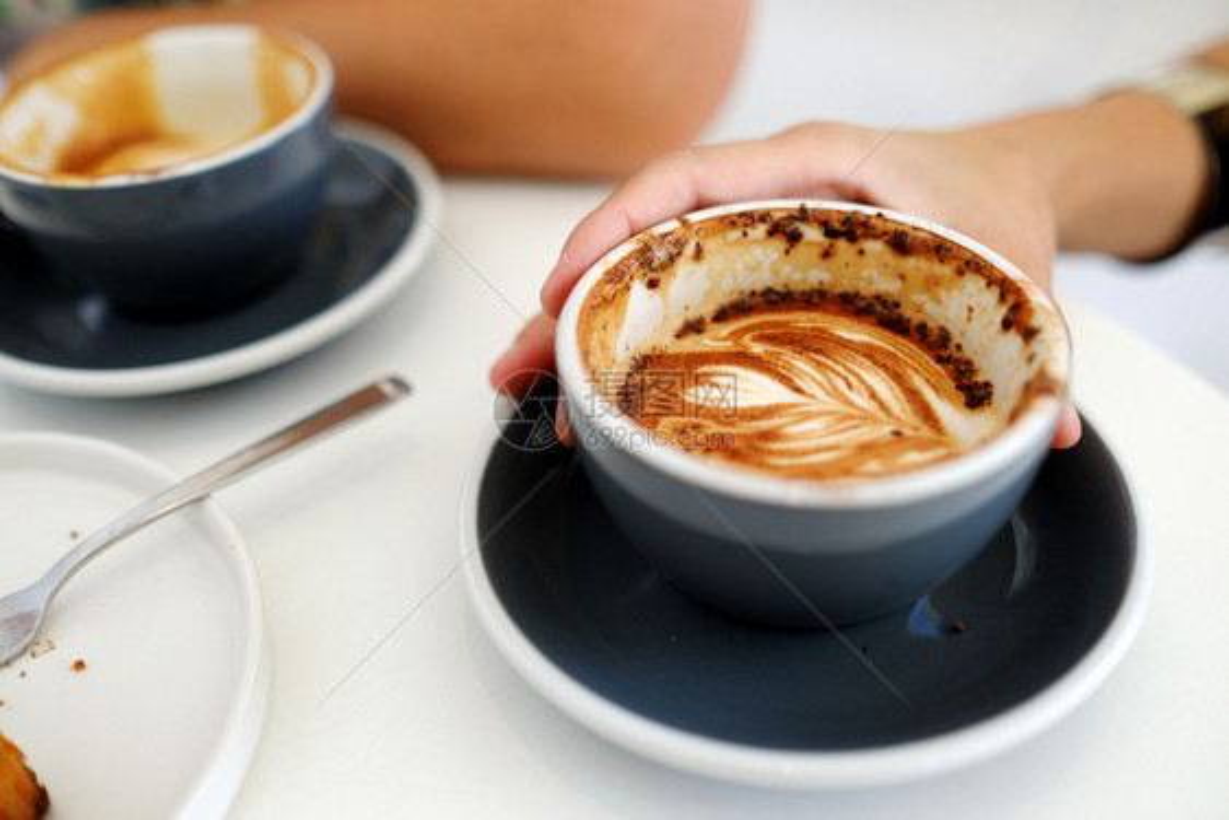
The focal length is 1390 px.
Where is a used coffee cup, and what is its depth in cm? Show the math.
Location: (810, 403)
Opposite edges: (565, 390), (1059, 412)
Size in pixels = sqrt((1059 - 565)^2 + (412 - 390)^2) = 494 px
True size ≈ 11.3 cm
Depth = focal length * true size / size in pixels = 1390 * 11.3 / 494 = 31.8 cm
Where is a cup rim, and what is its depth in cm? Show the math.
Location: (810, 488)
Opposite edges: (560, 379), (1059, 414)
Size in pixels = sqrt((1059 - 560)^2 + (414 - 379)^2) = 500 px
True size ≈ 9.9 cm
Depth = focal length * true size / size in pixels = 1390 * 9.9 / 500 = 27.5 cm
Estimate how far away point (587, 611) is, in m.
0.316
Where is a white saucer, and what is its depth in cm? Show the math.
Location: (803, 678)
Opposite edges: (482, 619), (1125, 646)
Size in pixels = sqrt((1125 - 482)^2 + (646 - 619)^2) = 644 px
True size ≈ 14.0 cm
Depth = focal length * true size / size in pixels = 1390 * 14.0 / 644 = 30.2 cm
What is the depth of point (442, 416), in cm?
40.1
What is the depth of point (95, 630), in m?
0.331
